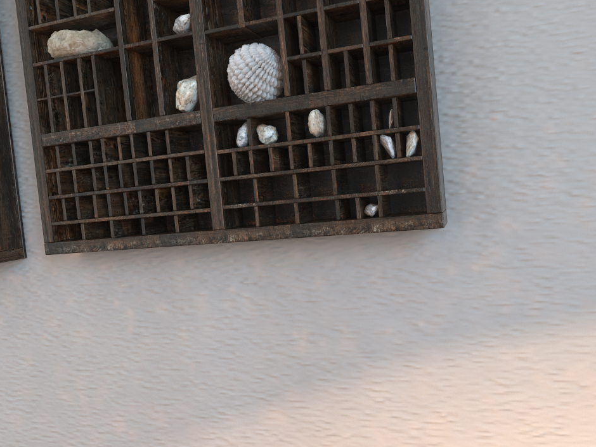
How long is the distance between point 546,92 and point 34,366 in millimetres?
712

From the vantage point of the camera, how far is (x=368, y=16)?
21.4 inches

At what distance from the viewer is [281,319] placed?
645mm

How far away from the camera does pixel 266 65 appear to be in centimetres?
57

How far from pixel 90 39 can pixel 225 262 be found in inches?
11.7

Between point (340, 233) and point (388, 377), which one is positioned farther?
point (388, 377)

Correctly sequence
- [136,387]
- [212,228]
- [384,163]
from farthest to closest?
[136,387]
[212,228]
[384,163]

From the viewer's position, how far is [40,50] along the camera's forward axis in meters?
0.67

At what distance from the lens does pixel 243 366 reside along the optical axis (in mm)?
663

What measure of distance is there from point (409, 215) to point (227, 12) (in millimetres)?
310

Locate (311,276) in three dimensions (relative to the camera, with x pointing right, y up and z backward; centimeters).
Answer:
(2, -6, -63)

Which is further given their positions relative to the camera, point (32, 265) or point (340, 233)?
point (32, 265)

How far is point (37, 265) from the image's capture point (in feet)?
2.47

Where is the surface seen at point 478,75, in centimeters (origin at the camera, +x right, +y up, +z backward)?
(18, 15, -57)

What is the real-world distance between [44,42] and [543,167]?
59cm

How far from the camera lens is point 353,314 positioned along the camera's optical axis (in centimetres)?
62

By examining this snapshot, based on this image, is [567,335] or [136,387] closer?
[567,335]

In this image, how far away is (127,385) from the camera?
71cm

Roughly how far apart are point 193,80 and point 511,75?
329mm

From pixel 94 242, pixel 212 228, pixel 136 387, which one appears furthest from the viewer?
pixel 136 387

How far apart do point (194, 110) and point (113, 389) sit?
37cm

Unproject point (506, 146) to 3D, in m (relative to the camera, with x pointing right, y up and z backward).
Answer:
(0.21, 0.08, -0.56)

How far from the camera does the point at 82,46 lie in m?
0.64
